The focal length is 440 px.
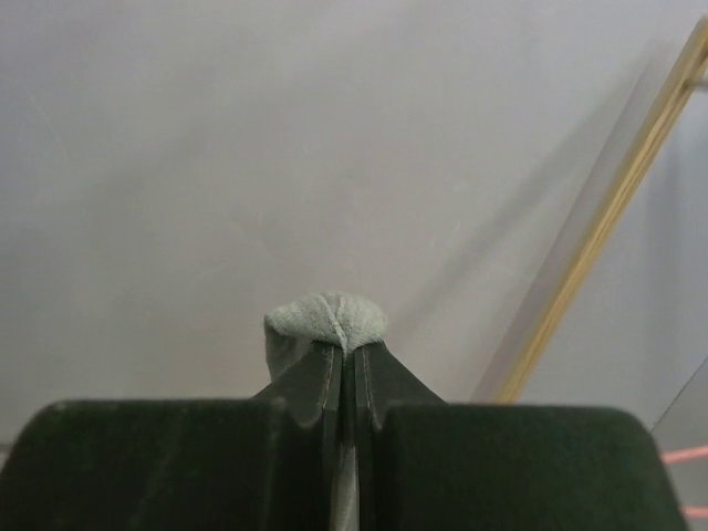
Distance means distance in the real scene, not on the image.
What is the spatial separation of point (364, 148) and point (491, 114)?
12.4cm

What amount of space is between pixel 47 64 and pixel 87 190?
10.6 cm

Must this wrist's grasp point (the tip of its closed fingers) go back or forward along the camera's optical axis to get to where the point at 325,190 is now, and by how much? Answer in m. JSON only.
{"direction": "forward", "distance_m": 0.275}

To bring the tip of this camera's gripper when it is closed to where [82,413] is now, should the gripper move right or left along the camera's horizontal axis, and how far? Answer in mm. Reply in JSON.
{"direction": "left", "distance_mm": 20}

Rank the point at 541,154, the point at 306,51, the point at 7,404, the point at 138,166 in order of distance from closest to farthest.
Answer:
the point at 306,51, the point at 138,166, the point at 541,154, the point at 7,404

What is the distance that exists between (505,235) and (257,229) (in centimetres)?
26.2

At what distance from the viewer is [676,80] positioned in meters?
0.368

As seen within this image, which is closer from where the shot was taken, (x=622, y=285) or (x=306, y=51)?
(x=306, y=51)

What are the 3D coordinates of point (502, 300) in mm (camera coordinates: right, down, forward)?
(174, 35, 509)

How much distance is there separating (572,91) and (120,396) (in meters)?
0.587

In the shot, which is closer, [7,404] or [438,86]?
[438,86]

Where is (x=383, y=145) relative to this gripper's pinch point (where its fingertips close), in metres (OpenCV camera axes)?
(0.029, -0.137, 0.260)

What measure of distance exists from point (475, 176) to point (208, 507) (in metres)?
0.438

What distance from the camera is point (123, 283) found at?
1.458 ft

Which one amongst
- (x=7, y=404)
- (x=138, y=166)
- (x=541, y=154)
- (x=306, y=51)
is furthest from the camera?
(x=7, y=404)

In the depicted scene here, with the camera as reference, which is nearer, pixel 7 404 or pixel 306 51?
pixel 306 51

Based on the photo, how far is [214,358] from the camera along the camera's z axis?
1.648ft

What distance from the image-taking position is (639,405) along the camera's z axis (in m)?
0.630

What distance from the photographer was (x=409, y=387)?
0.280 feet

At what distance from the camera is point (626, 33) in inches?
15.08

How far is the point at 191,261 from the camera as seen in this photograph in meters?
0.443

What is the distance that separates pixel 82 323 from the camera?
18.06 inches

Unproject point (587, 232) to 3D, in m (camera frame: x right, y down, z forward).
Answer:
(0.236, -0.038, 0.436)

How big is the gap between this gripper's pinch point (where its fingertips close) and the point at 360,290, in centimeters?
33.3

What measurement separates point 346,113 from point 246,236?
15.5cm

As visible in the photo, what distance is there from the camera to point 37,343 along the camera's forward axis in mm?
463

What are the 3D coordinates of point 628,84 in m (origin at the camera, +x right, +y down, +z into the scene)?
(0.258, -0.175, 0.404)
